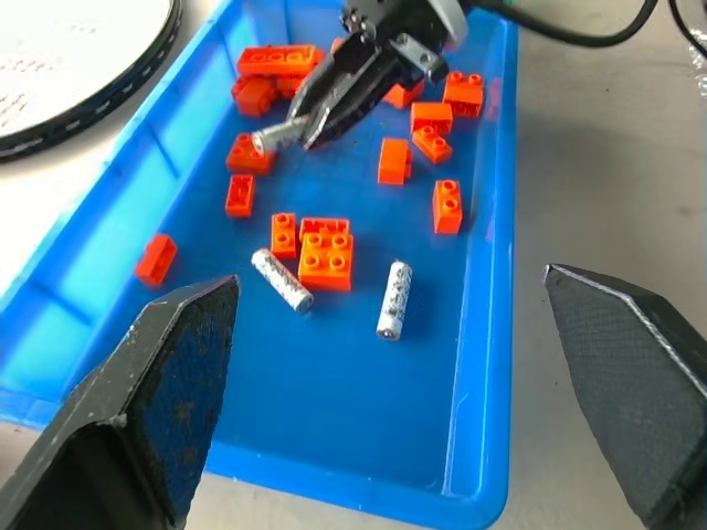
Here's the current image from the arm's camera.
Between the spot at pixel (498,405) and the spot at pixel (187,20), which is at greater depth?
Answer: The spot at pixel (187,20).
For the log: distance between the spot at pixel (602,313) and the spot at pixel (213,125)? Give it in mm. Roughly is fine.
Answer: Approximately 324 mm.
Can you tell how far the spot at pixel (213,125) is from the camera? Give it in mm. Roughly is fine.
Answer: Approximately 338 mm.
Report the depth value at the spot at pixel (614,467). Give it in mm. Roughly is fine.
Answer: Approximately 76 mm.
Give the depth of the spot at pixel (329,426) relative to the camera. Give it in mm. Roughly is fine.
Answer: Approximately 221 mm.
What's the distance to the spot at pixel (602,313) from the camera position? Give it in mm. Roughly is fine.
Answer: Approximately 80 mm.
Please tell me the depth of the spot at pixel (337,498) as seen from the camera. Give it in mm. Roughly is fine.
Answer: Approximately 154 mm.
